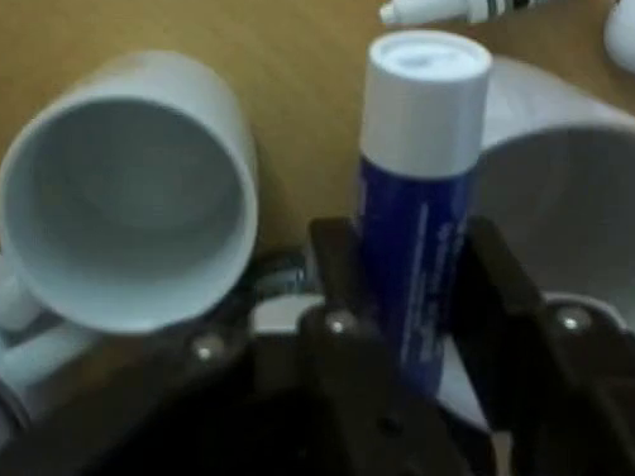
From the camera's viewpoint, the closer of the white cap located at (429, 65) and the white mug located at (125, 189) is the white cap.
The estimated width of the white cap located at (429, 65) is 2 centimeters.
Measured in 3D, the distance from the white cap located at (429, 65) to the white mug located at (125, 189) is 22 centimeters.
